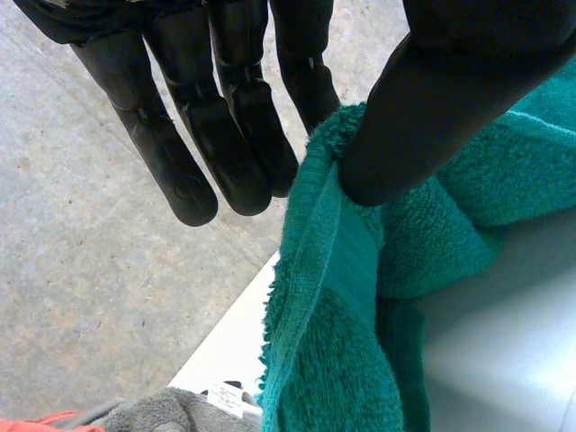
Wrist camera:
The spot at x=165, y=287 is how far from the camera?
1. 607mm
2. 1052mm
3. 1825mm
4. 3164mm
1
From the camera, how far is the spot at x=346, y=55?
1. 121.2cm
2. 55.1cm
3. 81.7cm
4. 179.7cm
3
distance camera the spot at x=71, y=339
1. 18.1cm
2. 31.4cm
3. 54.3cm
3
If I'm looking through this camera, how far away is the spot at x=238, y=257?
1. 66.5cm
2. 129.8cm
1
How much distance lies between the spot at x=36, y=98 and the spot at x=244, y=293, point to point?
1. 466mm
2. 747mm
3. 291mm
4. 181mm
1
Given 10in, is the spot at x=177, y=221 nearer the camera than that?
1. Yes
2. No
2
